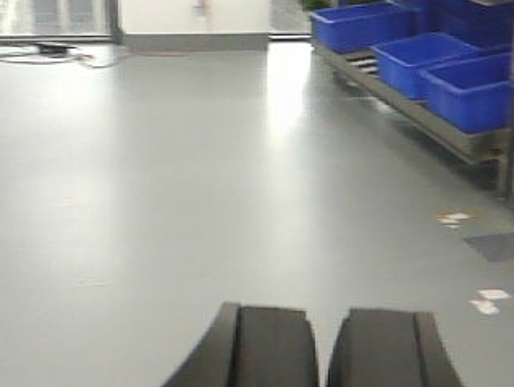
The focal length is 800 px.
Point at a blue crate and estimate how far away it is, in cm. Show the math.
Location: (429, 44)
Endpoints: (379, 77), (479, 53)
Size in pixels = sqrt((479 - 379)^2 + (77 - 53)^2) = 103 px
Physical size: about 43.5 cm
Distance = focal length * physical size / size in pixels = 800 * 43.5 / 103 = 337.9 cm
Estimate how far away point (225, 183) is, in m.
2.745
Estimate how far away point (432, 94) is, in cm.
290.7
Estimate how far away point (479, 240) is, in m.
2.364
